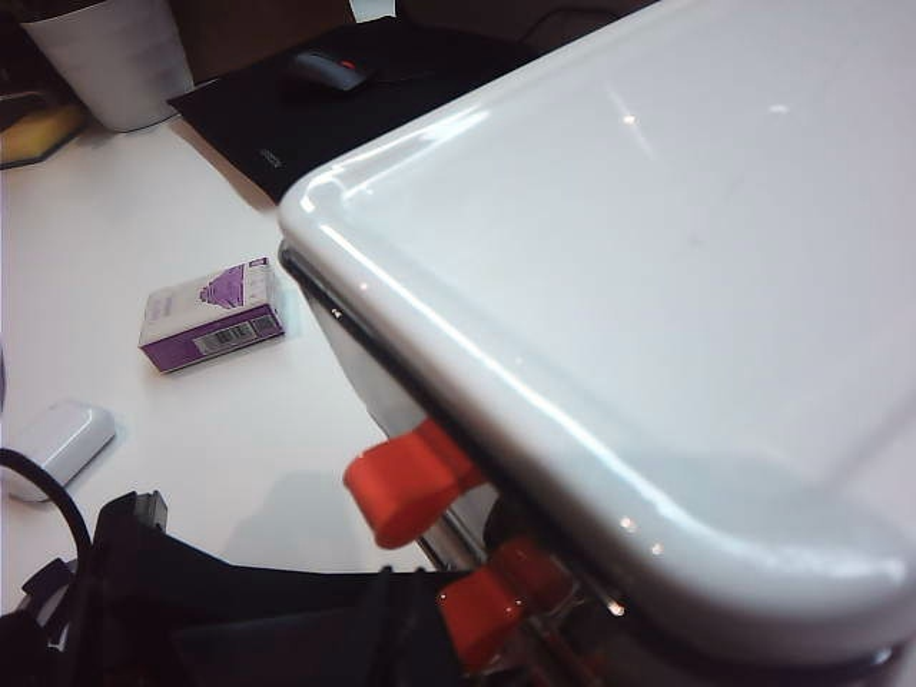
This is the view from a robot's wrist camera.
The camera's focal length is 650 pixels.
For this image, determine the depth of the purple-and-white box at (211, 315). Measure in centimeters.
~36.4 cm.
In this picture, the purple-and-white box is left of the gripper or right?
Left.
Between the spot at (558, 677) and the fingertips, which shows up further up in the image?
The fingertips.
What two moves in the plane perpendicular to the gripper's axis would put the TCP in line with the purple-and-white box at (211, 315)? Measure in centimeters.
13.9 cm to the left, 9.6 cm down.
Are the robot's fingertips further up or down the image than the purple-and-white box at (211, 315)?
Down.
